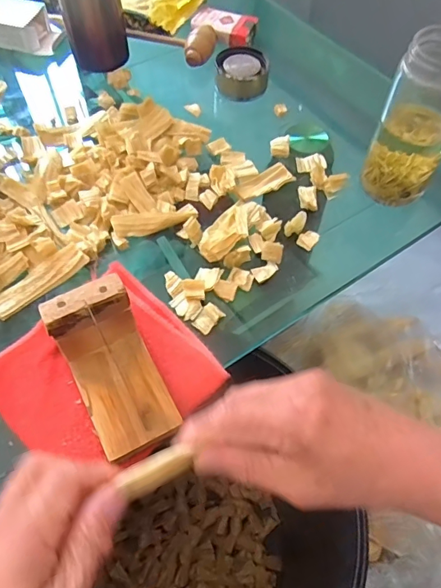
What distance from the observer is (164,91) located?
0.91 meters

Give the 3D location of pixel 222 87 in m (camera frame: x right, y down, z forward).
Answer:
(0.003, -0.260, 0.574)

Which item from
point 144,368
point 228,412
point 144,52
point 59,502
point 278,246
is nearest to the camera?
point 59,502

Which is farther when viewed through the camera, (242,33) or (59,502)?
(242,33)

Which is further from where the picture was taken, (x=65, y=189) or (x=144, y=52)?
(x=144, y=52)

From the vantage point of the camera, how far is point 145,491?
25.2 cm

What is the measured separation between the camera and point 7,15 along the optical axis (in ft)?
2.02

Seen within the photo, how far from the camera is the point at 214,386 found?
36.6 cm

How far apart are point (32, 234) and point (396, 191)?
0.36 meters

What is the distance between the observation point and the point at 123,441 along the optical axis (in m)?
0.33

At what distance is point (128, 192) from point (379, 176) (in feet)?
0.84

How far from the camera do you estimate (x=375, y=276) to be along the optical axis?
0.96 meters

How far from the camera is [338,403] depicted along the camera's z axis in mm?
246

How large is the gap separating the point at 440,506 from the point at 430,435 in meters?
0.04

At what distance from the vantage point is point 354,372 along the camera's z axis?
0.75m

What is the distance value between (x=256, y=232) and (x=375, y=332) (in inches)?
16.62

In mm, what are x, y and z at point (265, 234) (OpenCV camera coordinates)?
(45, -59, 454)

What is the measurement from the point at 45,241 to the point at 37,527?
0.28 m

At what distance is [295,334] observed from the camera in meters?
0.81

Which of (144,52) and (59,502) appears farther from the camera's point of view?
(144,52)

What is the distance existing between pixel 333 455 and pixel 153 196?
335mm

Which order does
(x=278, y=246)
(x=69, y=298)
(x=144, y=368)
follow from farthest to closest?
(x=278, y=246), (x=144, y=368), (x=69, y=298)

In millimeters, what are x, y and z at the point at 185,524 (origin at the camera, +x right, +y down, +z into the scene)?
(-51, 344, 662)
